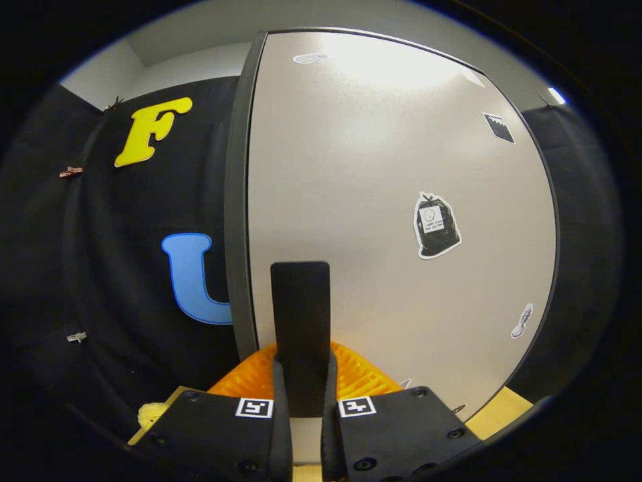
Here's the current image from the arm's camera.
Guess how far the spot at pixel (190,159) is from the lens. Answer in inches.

19.6 in

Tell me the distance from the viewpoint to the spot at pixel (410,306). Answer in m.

0.147 m

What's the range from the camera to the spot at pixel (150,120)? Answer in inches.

17.7 in

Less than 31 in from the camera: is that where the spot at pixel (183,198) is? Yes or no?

yes

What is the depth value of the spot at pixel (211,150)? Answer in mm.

511 mm

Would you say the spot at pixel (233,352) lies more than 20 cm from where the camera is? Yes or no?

yes

